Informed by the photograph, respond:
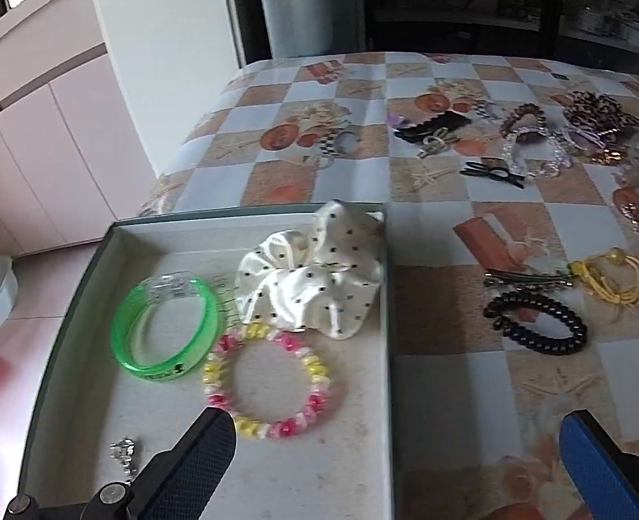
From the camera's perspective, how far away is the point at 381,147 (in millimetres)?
353

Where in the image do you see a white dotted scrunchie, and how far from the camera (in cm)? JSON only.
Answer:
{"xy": [315, 271], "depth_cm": 20.4}

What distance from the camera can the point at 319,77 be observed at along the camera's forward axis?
0.50m

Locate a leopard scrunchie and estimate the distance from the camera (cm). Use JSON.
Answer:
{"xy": [599, 111], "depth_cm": 30.9}

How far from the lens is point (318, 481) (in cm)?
16.6

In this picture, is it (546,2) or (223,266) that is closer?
(223,266)

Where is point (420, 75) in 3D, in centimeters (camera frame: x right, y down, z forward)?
(12.4, -25.3, 47.1)

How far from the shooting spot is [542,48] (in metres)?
0.78

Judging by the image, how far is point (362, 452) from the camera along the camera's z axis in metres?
0.17

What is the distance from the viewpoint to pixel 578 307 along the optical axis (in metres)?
0.21

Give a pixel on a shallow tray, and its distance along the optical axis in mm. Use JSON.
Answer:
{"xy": [75, 309], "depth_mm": 230}

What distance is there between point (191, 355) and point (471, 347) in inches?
6.38

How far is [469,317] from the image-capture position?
8.60 inches

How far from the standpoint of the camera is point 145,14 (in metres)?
0.54

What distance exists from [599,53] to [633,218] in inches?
34.85

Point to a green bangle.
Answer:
[167,328]

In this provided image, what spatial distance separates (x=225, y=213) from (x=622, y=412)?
0.28 m

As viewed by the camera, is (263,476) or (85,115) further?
(85,115)

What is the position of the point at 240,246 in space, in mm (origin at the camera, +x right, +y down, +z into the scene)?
(-58, -10, 278)

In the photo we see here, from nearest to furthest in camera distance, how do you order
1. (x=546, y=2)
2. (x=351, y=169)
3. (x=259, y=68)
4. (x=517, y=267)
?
(x=517, y=267) → (x=351, y=169) → (x=259, y=68) → (x=546, y=2)

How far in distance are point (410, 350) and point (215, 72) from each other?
2.045ft
